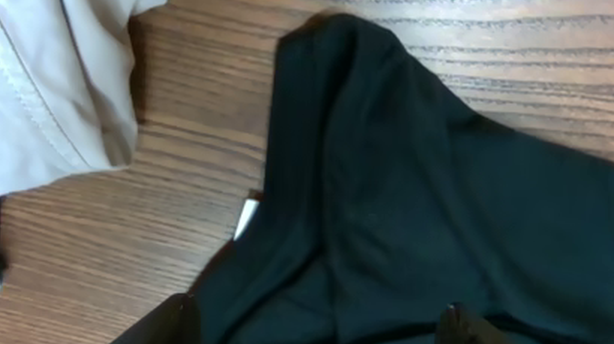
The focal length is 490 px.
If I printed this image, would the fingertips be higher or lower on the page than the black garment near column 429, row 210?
Lower

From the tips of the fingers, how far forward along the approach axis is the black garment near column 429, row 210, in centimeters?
Roughly 13.2 cm

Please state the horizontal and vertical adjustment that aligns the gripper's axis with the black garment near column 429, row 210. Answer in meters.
0.053 m right, 0.061 m down

